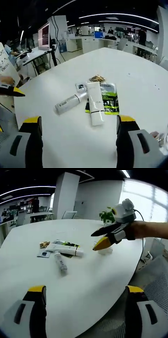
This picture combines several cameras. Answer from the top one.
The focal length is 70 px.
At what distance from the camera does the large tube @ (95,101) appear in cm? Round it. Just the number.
23

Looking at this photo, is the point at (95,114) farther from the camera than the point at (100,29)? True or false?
false

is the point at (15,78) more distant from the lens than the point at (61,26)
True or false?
false

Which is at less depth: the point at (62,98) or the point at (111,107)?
point at (111,107)

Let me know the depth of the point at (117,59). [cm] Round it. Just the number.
59

